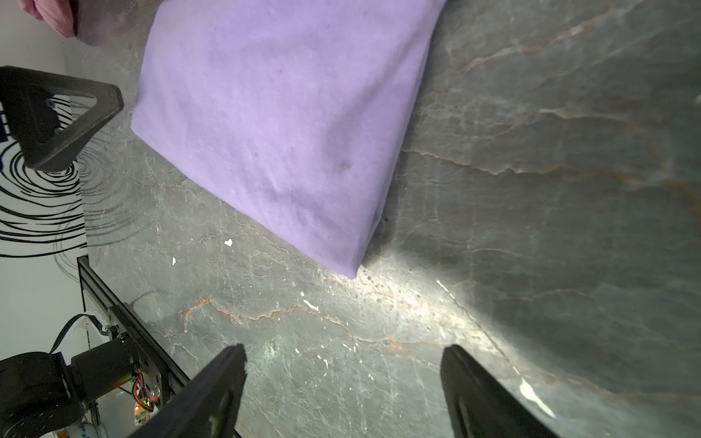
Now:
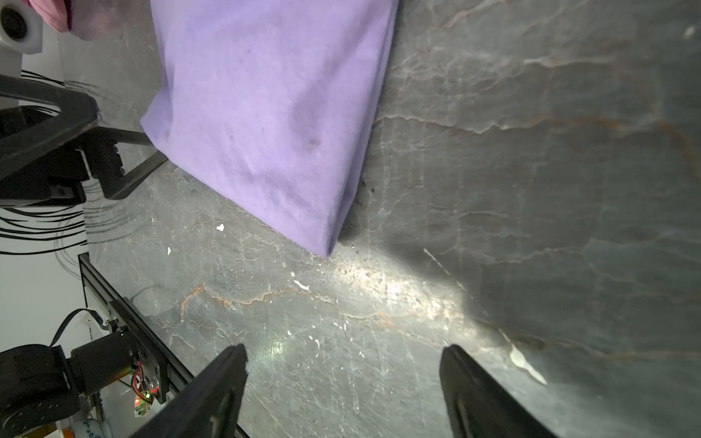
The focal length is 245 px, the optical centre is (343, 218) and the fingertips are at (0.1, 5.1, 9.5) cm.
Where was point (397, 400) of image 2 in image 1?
[405, 423]
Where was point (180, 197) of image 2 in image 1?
[187, 209]
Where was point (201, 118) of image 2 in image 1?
[219, 132]
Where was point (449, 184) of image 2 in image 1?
[463, 220]
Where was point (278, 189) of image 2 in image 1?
[305, 210]
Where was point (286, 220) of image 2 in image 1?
[313, 241]
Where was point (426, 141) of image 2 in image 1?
[441, 177]
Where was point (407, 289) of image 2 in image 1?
[419, 317]
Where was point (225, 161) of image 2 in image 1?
[247, 178]
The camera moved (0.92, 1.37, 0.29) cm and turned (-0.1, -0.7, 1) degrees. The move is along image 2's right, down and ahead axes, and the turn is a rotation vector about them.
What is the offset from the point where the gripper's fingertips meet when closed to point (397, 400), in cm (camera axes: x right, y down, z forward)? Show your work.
Match in image 1: (405, 423)
Lens distortion: small, but non-square pixels can throw off triangulation
Depth: about 13.9 cm
Right of the camera: about 3.1 cm
Down from the camera: about 9.6 cm
Offset = (right, down, depth) - fingertips = (3.1, 9.6, 13.9) - (0.1, 5.1, 9.5) = (3.0, 4.5, 4.4) cm
Between the fingers? no
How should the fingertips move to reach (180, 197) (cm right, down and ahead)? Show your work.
Match in image 1: (187, 209)
Lens distortion: small
Corrected for the turn = (187, 209) rotated by (0.1, 0.7, -1) degrees = (191, 211)
Parallax in y = 211 - 197 = 14 px
Pixels from centre = 211 - 218 = -7 px
Depth = (focal length * move down - pixels from centre * move ahead) / parallax = (245 * 1.37 - (-7) * 0.29) / 14 = (335.65 - (-2.03)) / 14 = 337.68 / 14 = 24.1 cm
Right of the camera = (x - centre x) * depth / focal length = (180 - 343) * 24.1 / 245 = -16.0 cm
Down from the camera = (y - centre y) * depth / focal length = (197 - 218) * 24.1 / 245 = -2.1 cm
Offset = (right, down, depth) - fingertips = (-16.0, -2.1, 24.1) - (0.1, 5.1, 9.5) = (-16.1, -7.2, 14.6) cm
Between the fingers? no
